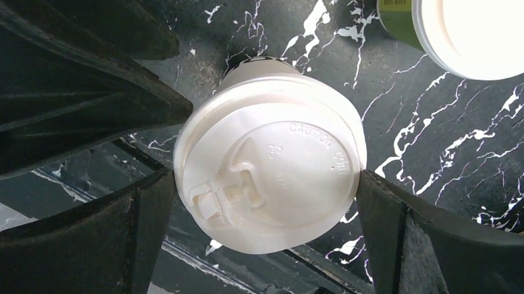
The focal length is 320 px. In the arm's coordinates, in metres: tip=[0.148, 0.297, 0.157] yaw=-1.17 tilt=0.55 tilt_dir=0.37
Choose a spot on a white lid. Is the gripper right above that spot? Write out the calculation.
White lid: pixel (269, 156)
Where the gripper would land: (263, 175)
Gap right in the image ~ 0.004 m
Gap up in the image ~ 0.014 m
Image right, in the arm's axes = (cos(yaw), sin(yaw)) = (cos(-1.17), sin(-1.17)) = (0.390, -0.921)
Image up, in the arm's axes = (-sin(yaw), cos(yaw)) = (0.921, 0.390)
Move = gap right * image right + gap up * image up = 0.004 * (0.390, -0.921) + 0.014 * (0.921, 0.390) = (0.014, 0.002) m
New position = tip + move = (0.148, 0.297) + (0.014, 0.002) = (0.162, 0.299) m
Length of the move = sqrt(0.014**2 + 0.002**2) = 0.014 m
Lined up (within 0.02 m)? 0.014 < 0.02, so yes
